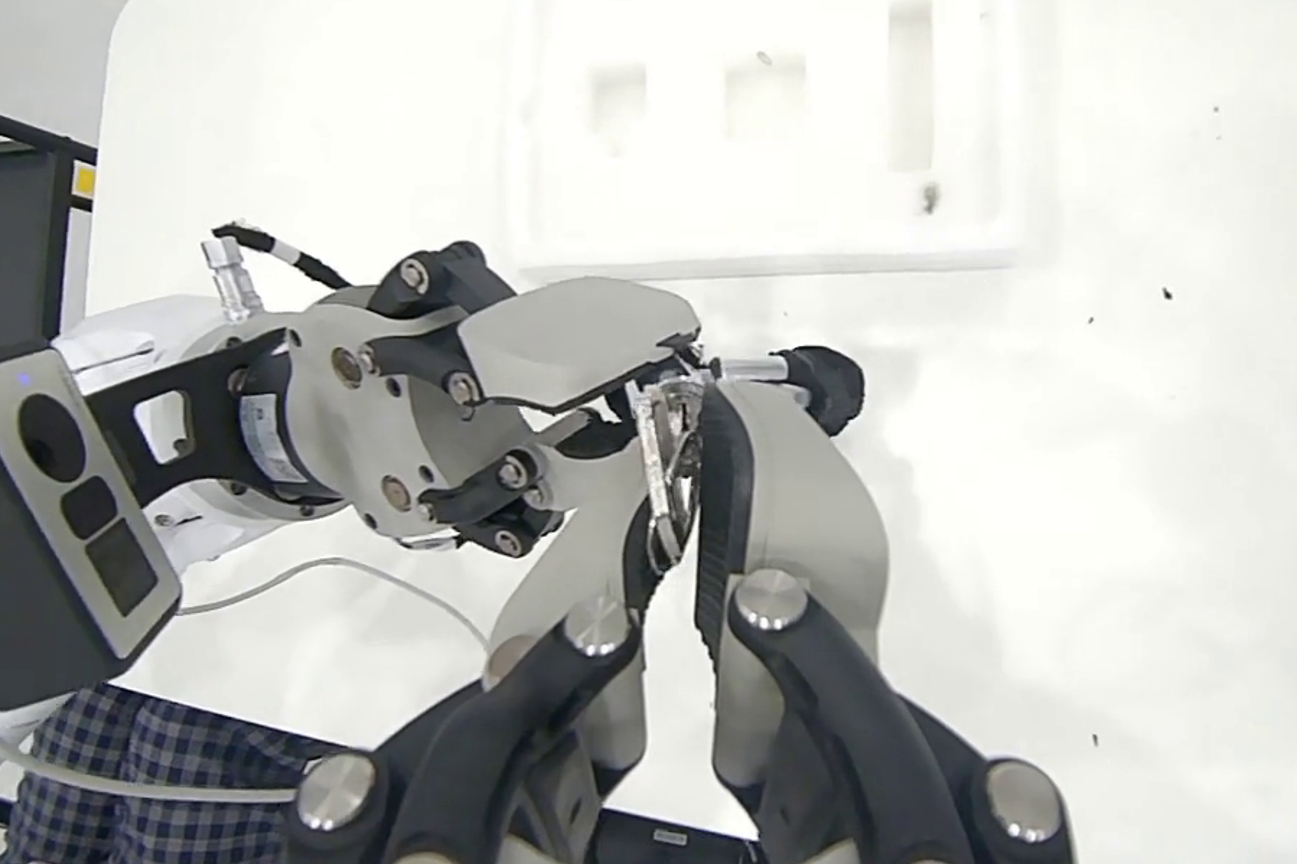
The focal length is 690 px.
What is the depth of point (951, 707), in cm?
41.5
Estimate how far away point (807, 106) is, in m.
0.40
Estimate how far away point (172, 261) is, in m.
0.54
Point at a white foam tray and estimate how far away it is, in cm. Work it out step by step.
Position in the image: (784, 219)
Opposite edges: (506, 93), (1034, 75)
Size in the image = √((1034 - 506)² + (93 - 75)²) = 528 px
True size ≈ 31.8 cm
Distance = focal length × true size / size in the image = 690 × 31.8 / 528 = 41.6 cm
